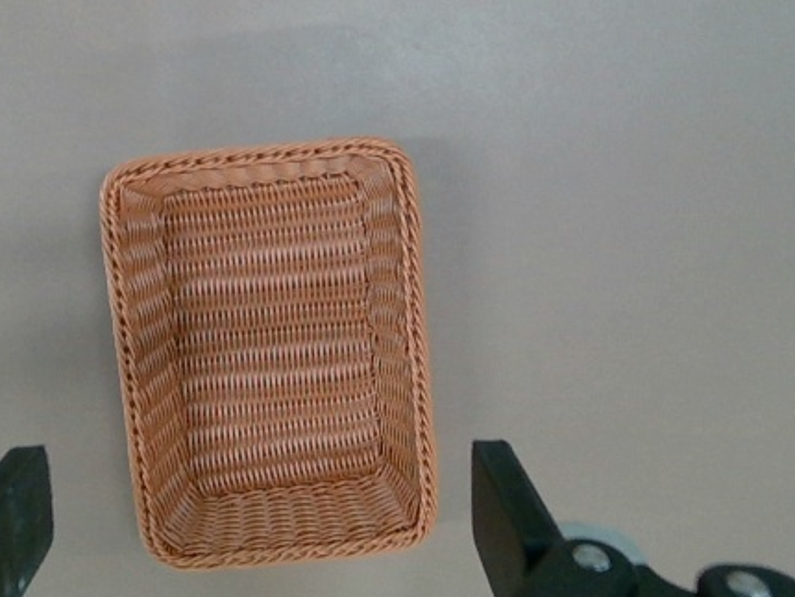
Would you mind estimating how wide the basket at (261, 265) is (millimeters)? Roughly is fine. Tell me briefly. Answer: The breadth of the basket at (261, 265) is about 242 millimetres.
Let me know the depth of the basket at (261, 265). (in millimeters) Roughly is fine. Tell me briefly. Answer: The basket at (261, 265) appears at a camera distance of 614 millimetres.
